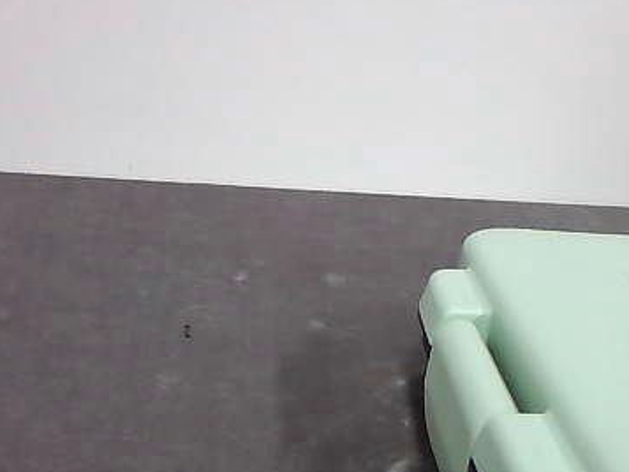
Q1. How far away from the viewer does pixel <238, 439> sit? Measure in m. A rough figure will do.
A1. 0.37m, roughly.

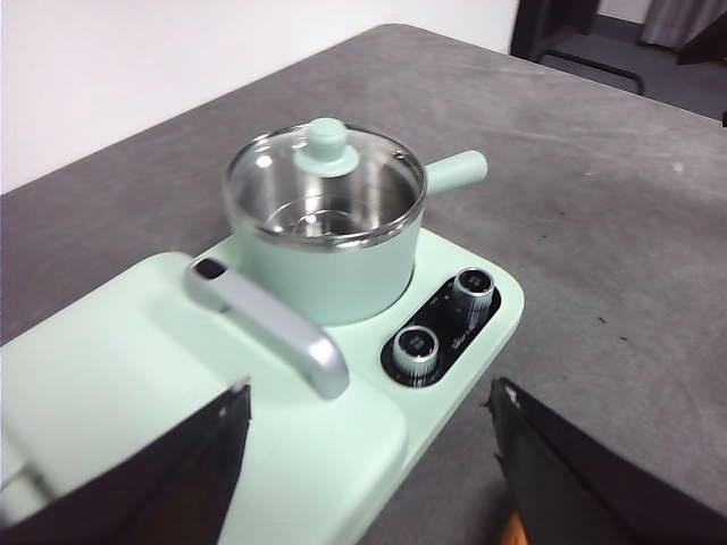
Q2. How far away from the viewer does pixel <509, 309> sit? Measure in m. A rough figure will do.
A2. 0.43m, roughly.

